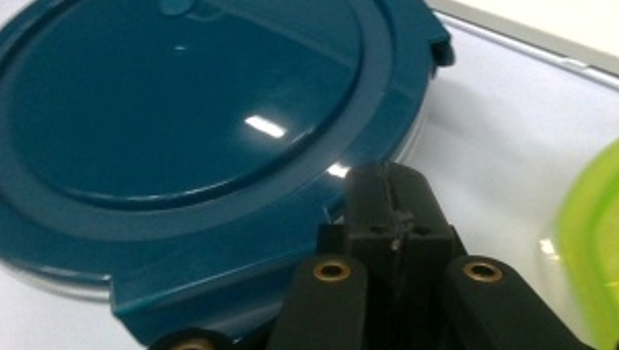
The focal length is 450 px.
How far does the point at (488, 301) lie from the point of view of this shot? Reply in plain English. It's roughly 6.1 centimeters from the lens.
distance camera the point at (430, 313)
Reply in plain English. Estimated at 7.5 centimeters.
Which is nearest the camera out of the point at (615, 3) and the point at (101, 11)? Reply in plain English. The point at (101, 11) is closer to the camera.
